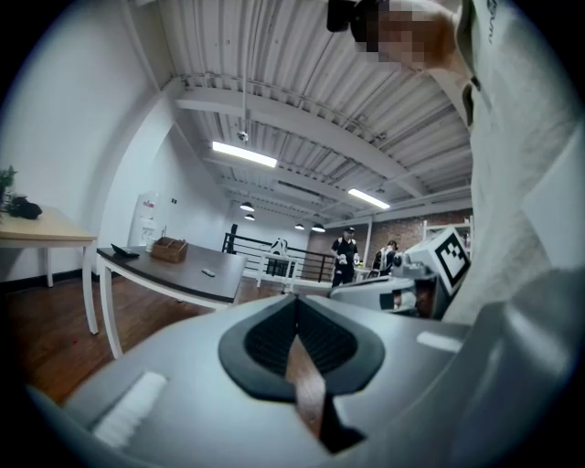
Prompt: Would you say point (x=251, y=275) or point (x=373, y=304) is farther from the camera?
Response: point (x=251, y=275)

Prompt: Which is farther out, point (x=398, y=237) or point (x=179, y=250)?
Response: point (x=398, y=237)

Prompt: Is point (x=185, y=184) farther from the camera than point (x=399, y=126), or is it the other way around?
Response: point (x=185, y=184)

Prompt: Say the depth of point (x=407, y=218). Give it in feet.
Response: 10.8 ft

